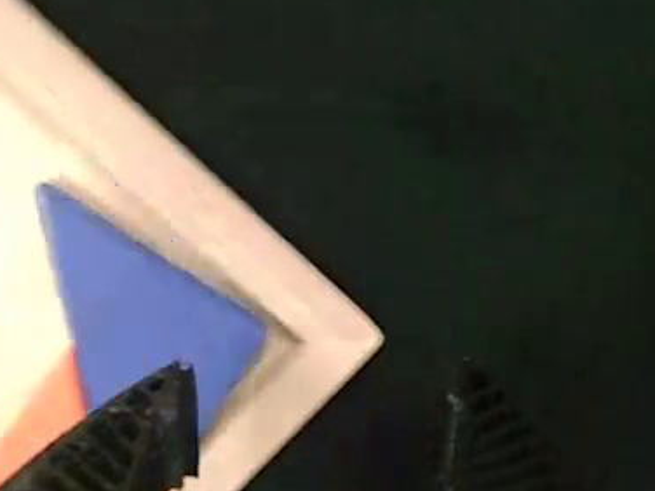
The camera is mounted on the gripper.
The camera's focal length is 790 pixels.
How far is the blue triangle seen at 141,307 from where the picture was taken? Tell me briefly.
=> Close to 14.1cm.
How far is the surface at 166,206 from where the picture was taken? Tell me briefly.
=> Close to 13.9cm.
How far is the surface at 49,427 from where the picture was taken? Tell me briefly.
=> Close to 14.2cm.
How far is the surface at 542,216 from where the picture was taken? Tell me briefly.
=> Close to 15.5cm.
